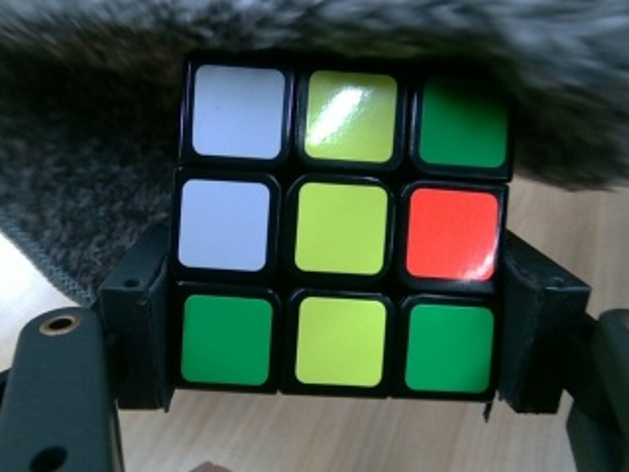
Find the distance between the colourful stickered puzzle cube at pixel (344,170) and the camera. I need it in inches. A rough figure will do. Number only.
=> 3
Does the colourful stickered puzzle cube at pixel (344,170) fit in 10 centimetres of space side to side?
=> yes
